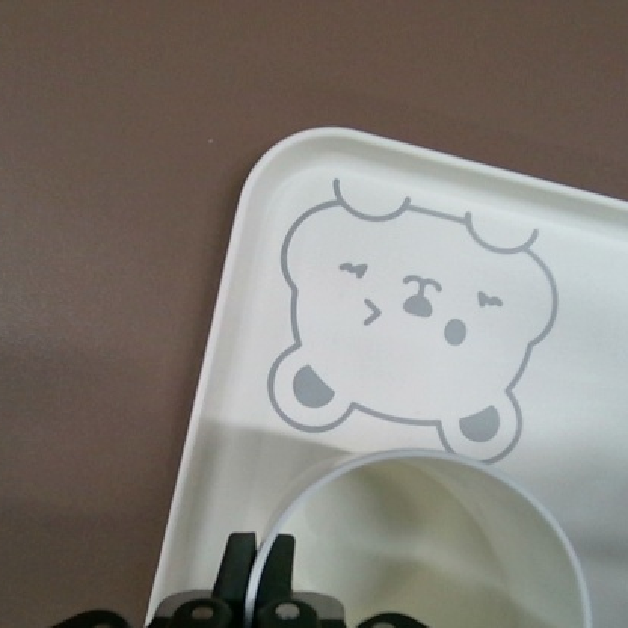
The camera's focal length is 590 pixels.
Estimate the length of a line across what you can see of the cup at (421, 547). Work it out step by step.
Physical size ≈ 8.1 cm
Opposite edges: (288, 499), (589, 608)
Apparent size = √((589 − 288)² + (608 − 499)²) = 320 px
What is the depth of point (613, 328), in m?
0.218
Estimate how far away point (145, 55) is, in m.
0.209
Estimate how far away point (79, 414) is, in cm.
20.1
